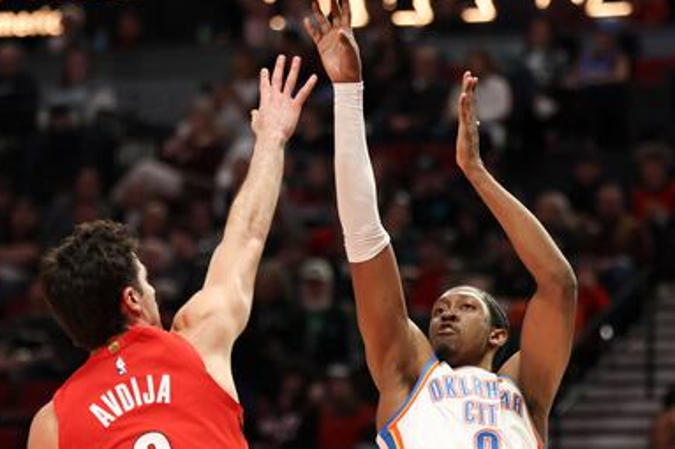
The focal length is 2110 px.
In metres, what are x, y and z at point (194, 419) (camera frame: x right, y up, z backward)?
(-0.38, -0.52, -5.60)

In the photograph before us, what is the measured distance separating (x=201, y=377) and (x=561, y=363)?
59.2 inches

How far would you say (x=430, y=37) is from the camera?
21008mm

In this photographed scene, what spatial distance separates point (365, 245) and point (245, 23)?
50.4 ft

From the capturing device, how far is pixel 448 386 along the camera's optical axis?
21.6 ft

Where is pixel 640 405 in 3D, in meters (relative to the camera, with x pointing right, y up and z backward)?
(2.25, -1.35, -15.66)

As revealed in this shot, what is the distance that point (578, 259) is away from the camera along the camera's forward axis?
1608 cm

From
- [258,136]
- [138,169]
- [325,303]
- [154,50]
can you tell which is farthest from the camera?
[154,50]

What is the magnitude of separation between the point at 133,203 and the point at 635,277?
4772mm

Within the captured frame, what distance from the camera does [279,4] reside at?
71.7 ft

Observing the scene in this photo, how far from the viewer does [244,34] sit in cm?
2202

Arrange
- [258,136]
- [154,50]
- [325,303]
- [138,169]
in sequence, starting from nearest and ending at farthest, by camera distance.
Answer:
[258,136] → [325,303] → [138,169] → [154,50]

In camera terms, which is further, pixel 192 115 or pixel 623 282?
pixel 192 115

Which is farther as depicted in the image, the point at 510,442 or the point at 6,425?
the point at 6,425

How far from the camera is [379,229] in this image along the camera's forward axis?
261 inches

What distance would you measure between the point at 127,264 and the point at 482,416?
139 centimetres

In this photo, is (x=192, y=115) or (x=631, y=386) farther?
(x=192, y=115)

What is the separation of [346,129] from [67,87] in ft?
46.8

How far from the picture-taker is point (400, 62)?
1889 centimetres

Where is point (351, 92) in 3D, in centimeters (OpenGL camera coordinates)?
(4, 42, -664)

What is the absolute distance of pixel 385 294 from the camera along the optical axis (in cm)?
658

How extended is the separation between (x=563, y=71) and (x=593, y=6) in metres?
2.36

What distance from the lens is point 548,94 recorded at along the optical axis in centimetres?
1825
